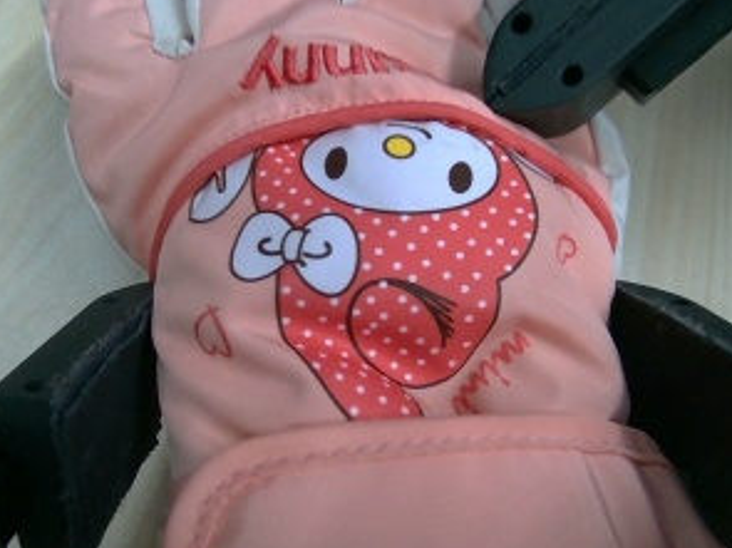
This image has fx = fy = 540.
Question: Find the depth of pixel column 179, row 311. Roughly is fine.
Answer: 3in

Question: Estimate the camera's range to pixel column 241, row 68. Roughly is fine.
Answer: 3in

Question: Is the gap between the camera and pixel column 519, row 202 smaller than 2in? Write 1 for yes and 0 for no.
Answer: 0

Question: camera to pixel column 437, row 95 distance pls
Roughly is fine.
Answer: 3in

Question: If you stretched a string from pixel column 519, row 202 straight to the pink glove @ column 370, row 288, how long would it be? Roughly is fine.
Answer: 1in

